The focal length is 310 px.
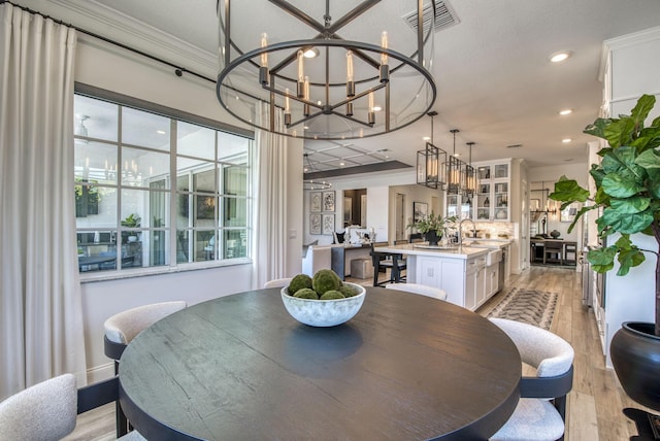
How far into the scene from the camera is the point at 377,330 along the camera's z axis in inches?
52.6

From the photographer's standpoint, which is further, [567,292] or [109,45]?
[567,292]

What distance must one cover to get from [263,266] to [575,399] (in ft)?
9.69

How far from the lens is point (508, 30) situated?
8.35 ft

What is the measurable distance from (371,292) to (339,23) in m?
1.56

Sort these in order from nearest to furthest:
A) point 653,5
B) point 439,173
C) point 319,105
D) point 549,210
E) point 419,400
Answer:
point 419,400, point 319,105, point 653,5, point 439,173, point 549,210

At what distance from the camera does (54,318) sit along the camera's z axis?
2.11 metres

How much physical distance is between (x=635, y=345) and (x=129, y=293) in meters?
3.81

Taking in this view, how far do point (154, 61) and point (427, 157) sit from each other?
3.32 m

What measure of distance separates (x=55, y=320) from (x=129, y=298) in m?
0.50

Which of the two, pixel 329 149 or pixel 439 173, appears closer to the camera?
pixel 439 173

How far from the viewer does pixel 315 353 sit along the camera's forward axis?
1.08 m

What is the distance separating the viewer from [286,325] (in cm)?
139

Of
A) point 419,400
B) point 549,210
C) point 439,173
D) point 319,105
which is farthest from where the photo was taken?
point 549,210

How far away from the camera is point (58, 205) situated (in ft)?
7.01

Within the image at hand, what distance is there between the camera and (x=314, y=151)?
280 inches

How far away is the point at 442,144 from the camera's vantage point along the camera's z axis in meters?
6.33

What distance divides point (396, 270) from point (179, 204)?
336cm

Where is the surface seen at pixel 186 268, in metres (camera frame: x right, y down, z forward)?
(-1.38, 0.46, 2.94)

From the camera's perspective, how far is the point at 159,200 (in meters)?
2.89

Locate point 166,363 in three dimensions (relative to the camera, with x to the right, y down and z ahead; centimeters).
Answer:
(-54, 48, 102)

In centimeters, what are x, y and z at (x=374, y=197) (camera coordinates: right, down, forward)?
(147, -76, 1003)

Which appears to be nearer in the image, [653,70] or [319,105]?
[319,105]
